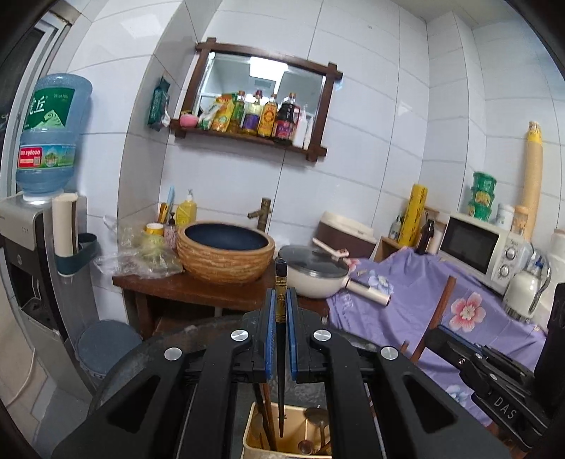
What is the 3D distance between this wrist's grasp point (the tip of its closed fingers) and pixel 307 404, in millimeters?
380

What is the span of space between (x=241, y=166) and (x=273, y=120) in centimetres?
26.8

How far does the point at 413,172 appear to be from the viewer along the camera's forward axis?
1.165m

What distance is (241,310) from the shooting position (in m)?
0.675

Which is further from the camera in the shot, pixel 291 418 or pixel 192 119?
pixel 192 119

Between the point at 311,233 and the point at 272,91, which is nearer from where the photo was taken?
the point at 272,91

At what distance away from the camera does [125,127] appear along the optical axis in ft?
1.655

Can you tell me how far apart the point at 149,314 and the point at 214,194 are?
0.634m

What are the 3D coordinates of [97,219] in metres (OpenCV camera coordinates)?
(-0.664, -0.064, 0.566)

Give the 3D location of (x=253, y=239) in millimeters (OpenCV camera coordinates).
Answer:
(-124, 10, 944)

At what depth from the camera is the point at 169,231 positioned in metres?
0.871

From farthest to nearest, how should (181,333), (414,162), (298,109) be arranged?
(414,162)
(298,109)
(181,333)

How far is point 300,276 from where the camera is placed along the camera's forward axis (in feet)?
2.394

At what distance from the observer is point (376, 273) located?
854 millimetres

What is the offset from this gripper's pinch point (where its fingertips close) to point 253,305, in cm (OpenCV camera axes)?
(-9.4, 18.6, 55.0)

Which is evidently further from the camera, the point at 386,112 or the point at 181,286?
the point at 386,112

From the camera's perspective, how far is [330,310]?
75.5 cm

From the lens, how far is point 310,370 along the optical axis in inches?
2.59

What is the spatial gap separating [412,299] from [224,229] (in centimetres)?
89.3

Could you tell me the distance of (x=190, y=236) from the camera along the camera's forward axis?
0.819 meters

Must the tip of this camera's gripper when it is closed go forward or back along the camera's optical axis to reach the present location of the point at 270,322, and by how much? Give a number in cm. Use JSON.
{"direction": "back", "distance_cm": 3.7}

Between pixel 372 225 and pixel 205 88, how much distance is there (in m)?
1.202

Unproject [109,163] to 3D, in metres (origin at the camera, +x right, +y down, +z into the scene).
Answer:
(-0.580, -0.250, 0.527)

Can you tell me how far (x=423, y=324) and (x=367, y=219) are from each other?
0.700m

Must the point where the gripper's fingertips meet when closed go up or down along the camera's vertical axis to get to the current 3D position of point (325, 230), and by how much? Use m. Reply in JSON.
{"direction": "up", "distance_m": 0.069}

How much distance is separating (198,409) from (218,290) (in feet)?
2.288

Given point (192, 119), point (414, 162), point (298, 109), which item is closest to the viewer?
point (192, 119)
